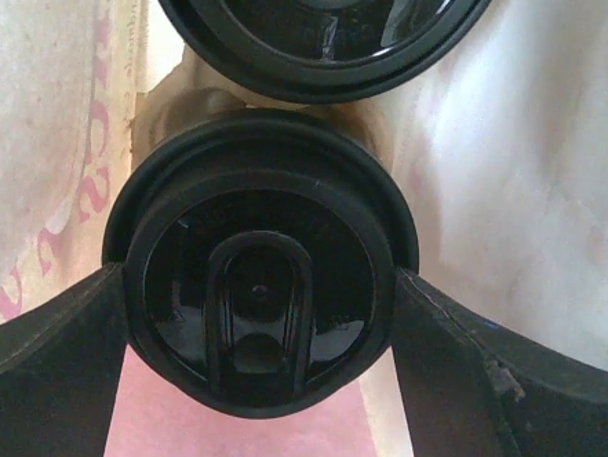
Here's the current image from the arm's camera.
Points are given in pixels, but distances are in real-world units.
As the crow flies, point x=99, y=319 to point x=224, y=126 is 55 millimetres.
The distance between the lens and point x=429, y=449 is 115 millimetres.
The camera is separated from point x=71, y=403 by 99 millimetres.
